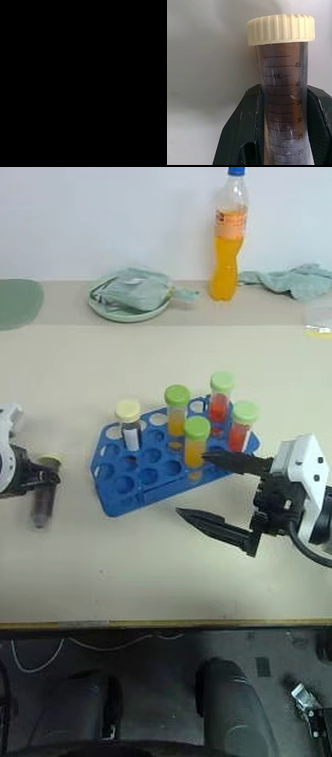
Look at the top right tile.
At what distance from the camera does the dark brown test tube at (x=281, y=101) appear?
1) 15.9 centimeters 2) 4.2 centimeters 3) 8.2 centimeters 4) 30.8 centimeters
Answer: 3
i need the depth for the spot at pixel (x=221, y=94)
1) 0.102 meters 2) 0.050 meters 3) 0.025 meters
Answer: 1
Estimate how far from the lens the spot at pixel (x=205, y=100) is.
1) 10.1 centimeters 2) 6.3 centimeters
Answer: 1
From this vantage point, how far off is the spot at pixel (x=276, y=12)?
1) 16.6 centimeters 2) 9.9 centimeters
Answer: 2
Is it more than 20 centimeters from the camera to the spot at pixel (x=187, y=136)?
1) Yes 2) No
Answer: 2
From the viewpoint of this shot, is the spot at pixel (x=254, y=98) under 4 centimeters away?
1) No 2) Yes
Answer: 1
